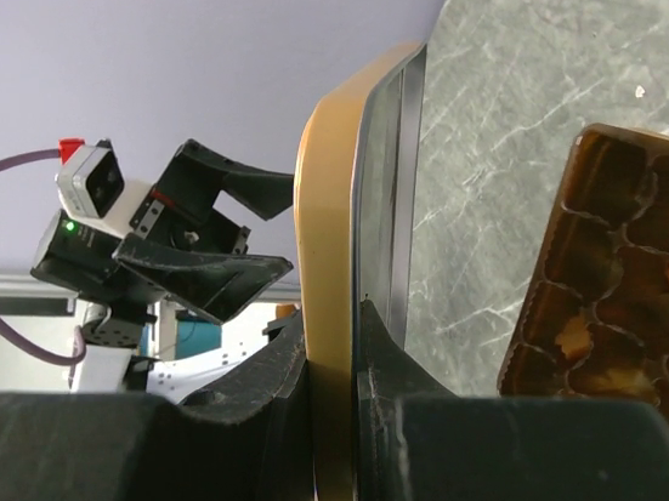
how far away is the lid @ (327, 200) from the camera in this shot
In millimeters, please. Approximately 79 millimeters.
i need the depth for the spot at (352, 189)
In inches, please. Looks like 3.1 inches.
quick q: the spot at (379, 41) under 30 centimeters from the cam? No.
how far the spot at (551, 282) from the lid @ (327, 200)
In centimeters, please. That's roughly 22.7 centimeters.
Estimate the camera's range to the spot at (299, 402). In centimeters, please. That's 7.1 centimeters.
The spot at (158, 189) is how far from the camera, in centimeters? About 40.7 centimeters from the camera.
